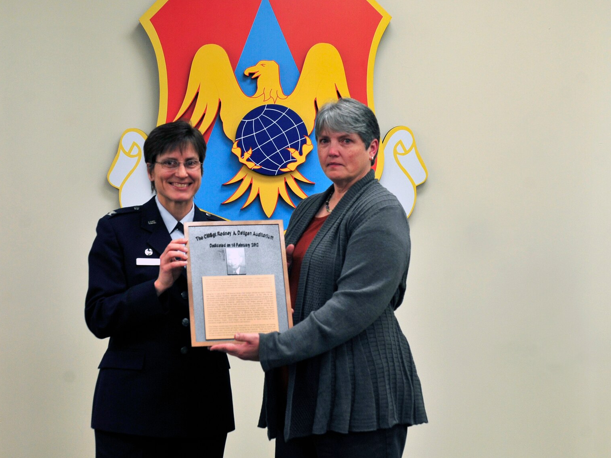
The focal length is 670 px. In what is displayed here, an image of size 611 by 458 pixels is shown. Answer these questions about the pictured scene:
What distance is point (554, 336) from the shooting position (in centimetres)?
284

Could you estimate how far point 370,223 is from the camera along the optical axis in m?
1.64

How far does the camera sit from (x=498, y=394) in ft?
9.24

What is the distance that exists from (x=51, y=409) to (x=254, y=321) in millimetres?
1403

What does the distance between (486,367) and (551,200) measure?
0.75 meters

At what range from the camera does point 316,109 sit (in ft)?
9.06

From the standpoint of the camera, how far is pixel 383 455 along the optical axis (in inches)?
63.7

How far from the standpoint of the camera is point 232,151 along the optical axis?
2712 mm

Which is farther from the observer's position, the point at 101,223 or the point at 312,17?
the point at 312,17

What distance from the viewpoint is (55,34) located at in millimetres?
2713

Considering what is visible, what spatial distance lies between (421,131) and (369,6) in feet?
1.82

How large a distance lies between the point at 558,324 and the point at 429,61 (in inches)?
48.2

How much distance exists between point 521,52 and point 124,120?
168 cm

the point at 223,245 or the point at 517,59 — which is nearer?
the point at 223,245

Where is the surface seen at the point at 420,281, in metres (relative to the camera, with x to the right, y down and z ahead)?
(0.48, 0.22, 2.81)

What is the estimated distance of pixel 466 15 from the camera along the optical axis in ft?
9.35

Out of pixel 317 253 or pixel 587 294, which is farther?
pixel 587 294

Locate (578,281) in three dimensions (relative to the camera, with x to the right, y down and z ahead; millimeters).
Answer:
(1147, 219, 2860)

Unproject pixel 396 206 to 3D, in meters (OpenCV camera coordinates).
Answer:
(0.23, -0.06, 1.69)

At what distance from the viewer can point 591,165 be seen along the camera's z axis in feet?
9.43

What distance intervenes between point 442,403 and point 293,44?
1605 millimetres
